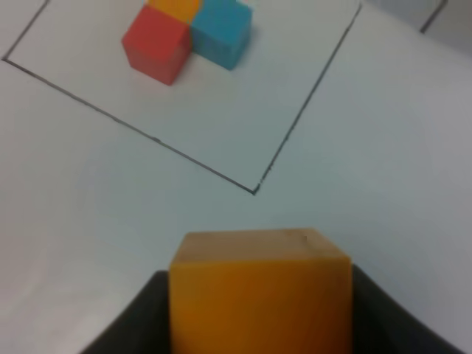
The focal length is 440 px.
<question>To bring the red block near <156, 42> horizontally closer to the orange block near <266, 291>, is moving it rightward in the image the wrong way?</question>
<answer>no</answer>
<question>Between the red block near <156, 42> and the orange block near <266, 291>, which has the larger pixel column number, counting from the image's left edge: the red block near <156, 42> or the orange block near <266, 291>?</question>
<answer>the orange block</answer>
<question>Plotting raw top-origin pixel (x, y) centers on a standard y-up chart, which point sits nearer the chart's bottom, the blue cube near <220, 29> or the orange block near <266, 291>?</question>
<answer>the blue cube</answer>
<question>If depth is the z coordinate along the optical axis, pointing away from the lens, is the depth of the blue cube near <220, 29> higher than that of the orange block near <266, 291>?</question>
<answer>yes</answer>
